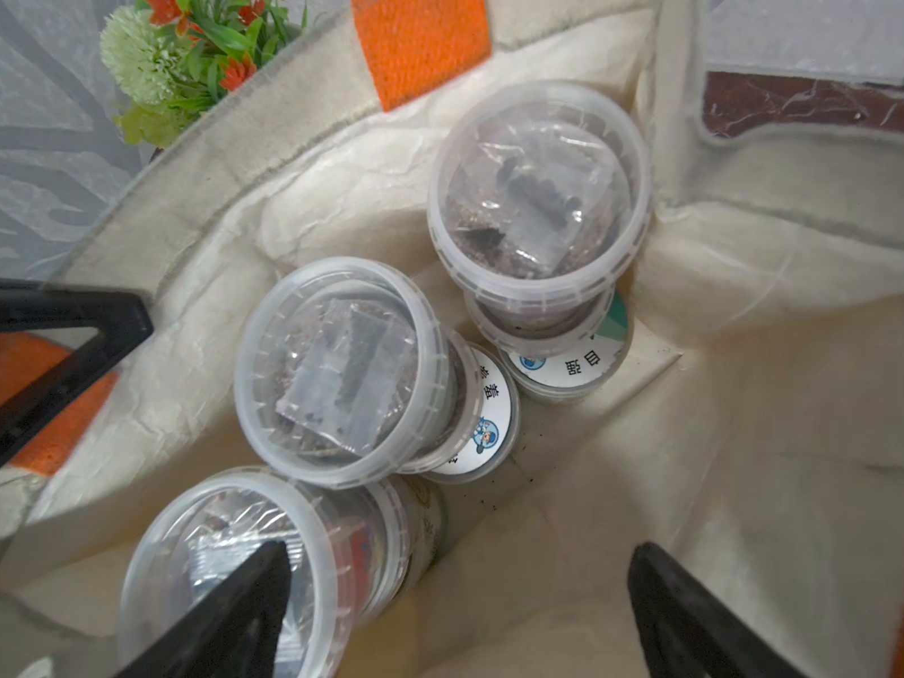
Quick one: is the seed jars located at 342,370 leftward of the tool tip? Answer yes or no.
Yes.
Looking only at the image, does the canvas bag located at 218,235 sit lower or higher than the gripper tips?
Higher.
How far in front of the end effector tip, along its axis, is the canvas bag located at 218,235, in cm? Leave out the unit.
8.5
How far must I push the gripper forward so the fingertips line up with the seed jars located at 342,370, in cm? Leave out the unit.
4.4
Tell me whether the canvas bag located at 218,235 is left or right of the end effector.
left
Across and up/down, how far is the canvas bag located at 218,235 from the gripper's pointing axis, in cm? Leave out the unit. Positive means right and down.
[-9.3, -5.6]
